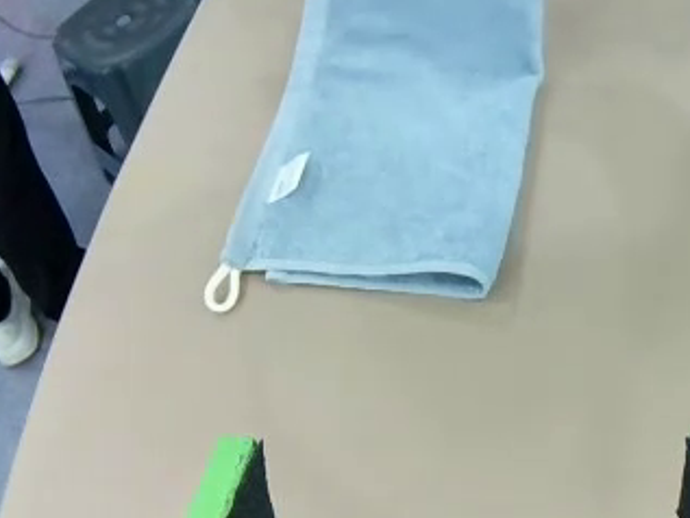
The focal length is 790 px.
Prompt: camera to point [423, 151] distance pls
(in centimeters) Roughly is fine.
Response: 54 centimeters

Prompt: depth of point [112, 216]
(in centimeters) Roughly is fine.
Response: 57 centimeters

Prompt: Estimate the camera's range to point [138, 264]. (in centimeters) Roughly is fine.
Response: 54 centimeters

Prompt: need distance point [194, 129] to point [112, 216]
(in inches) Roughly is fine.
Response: 4 inches

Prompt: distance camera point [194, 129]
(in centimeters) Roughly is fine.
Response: 60 centimeters

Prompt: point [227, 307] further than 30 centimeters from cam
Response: yes

